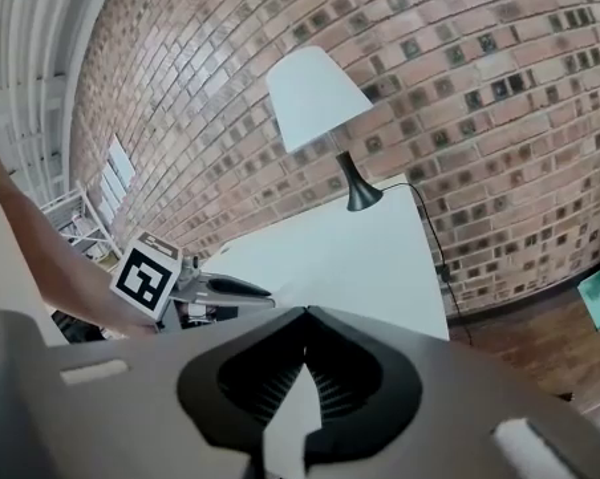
Range to the spot at pixel (203, 187)? Round it.

~31 in

Find the difference in distance from the camera, the spot at pixel (189, 231) versus the spot at pixel (251, 158). Round it.

~15 in

quick check: the spot at pixel (178, 279) or the spot at pixel (360, 143) closer to cam?

The spot at pixel (178, 279)

At what distance from the camera does the spot at pixel (405, 224) appear? Round it.

~12 in

Estimate the real-world distance between the spot at pixel (189, 231) and the spot at pixel (405, 224). Round it.

~42 in

Distance from the spot at pixel (360, 143) to the spot at pixel (203, 187)? Round it.

~26 in

What distance is the spot at pixel (440, 230) from the camera at? Round it.

~21 in

How far do you reckon the spot at pixel (178, 279) is from the spot at pixel (251, 158)? Round it.

~21 in

